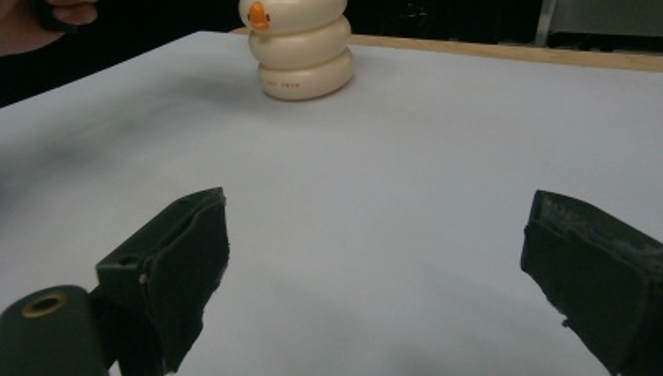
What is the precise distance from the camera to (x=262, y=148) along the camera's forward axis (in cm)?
30.2

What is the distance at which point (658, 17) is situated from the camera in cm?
123.4

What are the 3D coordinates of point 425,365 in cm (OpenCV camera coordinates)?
(3.9, 7.4, 14.8)

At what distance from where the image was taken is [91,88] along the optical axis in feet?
1.598

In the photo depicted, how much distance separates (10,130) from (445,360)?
50.9 cm

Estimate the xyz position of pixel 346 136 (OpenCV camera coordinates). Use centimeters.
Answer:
(1.2, -4.2, 29.7)

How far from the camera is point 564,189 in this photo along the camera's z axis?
0.213 metres

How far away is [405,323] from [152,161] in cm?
25.3

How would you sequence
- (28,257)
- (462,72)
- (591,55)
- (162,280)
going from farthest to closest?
(591,55) > (462,72) > (28,257) > (162,280)

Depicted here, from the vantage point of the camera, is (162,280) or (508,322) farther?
(508,322)

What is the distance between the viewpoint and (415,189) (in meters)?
0.233

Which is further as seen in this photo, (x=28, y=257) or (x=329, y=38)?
(x=329, y=38)

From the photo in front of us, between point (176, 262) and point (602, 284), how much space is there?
0.081 metres

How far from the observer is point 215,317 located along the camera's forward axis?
0.595ft

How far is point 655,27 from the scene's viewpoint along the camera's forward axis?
4.114ft

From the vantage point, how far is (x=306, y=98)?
1.165 feet

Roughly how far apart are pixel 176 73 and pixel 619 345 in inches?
20.84
